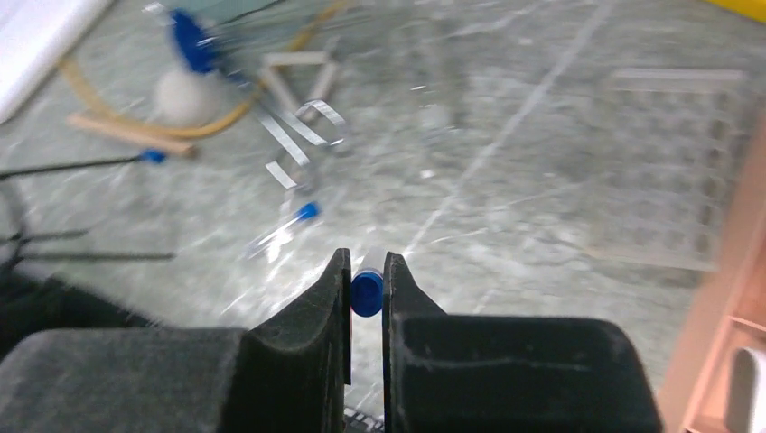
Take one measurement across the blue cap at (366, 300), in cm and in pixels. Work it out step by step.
Actual size ≈ 1.5 cm
Opposite edges: (366, 271), (366, 317)
Apparent size = 317 − 271 = 46 px
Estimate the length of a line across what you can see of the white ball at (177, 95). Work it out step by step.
Actual size ≈ 6.3 cm
Opposite edges: (155, 88), (218, 109)
Apparent size = √((218 − 155)² + (109 − 88)²) = 66 px
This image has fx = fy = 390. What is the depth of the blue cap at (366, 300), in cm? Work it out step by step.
Depth = focal length × actual size ÷ apparent size = 390 × 1.5 ÷ 46 = 12.7 cm
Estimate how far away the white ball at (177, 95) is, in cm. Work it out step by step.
Depth = focal length × actual size ÷ apparent size = 390 × 6.3 ÷ 66 = 37.2 cm
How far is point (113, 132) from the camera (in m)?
0.397
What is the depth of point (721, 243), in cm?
27.3
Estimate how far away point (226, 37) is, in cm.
37.1
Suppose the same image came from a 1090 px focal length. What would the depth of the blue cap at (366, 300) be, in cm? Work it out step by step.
Depth = focal length × actual size ÷ apparent size = 1090 × 1.5 ÷ 46 = 35.5 cm
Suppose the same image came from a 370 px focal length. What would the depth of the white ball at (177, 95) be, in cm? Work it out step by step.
Depth = focal length × actual size ÷ apparent size = 370 × 6.3 ÷ 66 = 35.3 cm
